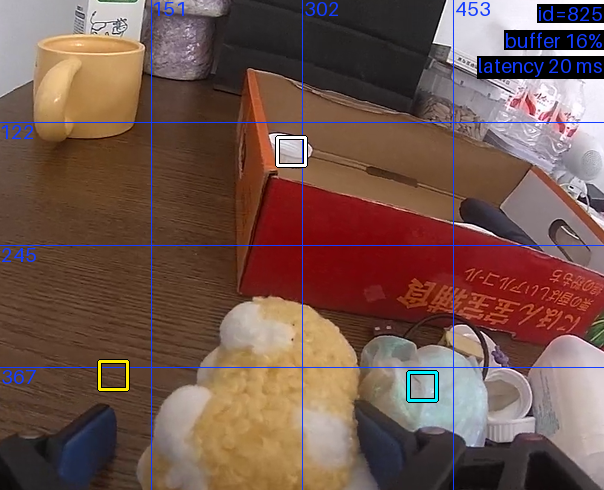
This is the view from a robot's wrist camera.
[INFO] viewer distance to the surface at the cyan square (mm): 139
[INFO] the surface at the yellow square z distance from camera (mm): 167
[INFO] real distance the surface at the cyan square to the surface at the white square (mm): 279
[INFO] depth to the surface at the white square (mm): 383
